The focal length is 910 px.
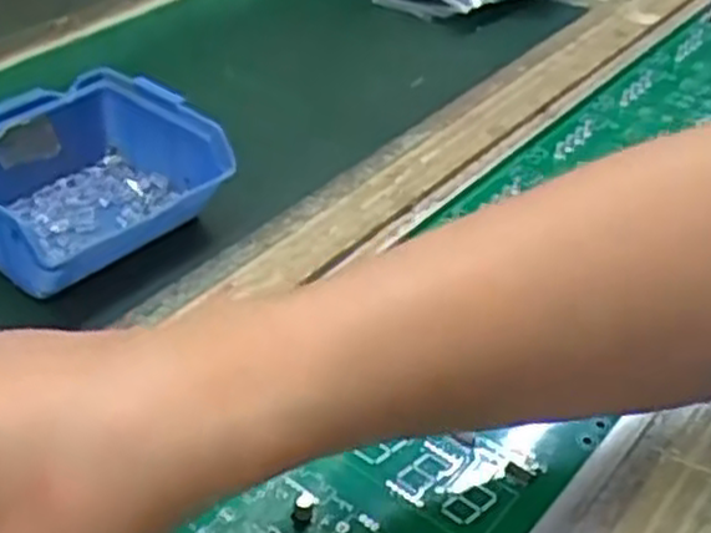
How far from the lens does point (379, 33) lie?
24.88 inches

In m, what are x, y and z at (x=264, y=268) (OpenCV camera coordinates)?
(-0.039, 0.001, 0.390)

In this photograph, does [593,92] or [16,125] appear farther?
[593,92]

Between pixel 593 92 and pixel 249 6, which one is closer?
pixel 593 92

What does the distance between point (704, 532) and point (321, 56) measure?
1.482 ft

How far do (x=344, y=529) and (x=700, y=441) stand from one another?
0.418ft

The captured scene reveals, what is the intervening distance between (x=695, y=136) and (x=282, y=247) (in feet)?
0.621

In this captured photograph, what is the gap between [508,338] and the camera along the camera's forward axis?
240 mm

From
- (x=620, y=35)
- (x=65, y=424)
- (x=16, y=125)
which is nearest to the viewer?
(x=65, y=424)

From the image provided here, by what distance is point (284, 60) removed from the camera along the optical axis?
66.7 cm

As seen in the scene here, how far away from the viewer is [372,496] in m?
0.310

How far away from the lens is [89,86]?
429 millimetres

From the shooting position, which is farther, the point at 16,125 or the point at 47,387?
the point at 16,125

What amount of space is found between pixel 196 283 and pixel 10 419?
0.585 feet

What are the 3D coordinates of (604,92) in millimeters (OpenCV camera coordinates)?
(143, -100, 532)

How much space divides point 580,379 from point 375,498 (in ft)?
0.285

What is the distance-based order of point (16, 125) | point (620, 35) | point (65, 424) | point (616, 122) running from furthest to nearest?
1. point (620, 35)
2. point (616, 122)
3. point (16, 125)
4. point (65, 424)

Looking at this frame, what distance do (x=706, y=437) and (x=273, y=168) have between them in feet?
1.472

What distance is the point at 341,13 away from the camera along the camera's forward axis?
0.654 m

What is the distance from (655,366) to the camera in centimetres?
27.1

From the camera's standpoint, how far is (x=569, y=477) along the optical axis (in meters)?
0.320

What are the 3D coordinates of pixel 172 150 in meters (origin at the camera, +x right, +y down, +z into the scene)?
(-0.085, -0.054, 0.420)

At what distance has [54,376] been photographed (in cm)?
21.2
